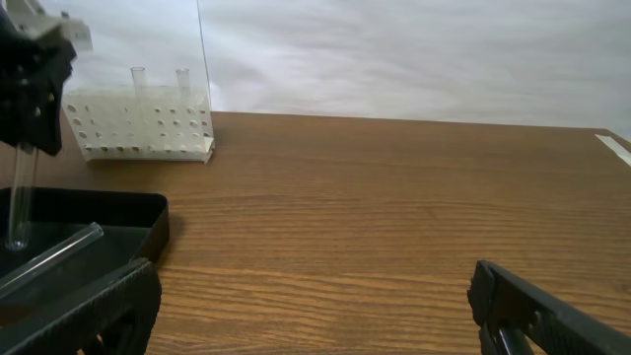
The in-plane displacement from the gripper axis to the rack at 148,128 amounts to 23.3 cm left and 7.2 cm down.
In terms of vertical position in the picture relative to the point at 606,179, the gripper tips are further down.
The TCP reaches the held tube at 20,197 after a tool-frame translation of 28.2 cm left, 8.4 cm down and 18.1 cm forward.
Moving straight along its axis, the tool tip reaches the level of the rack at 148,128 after 34.2 cm.
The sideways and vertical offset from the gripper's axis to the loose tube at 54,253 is 25.4 cm left and 13.6 cm down.
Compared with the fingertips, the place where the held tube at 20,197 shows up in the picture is higher.
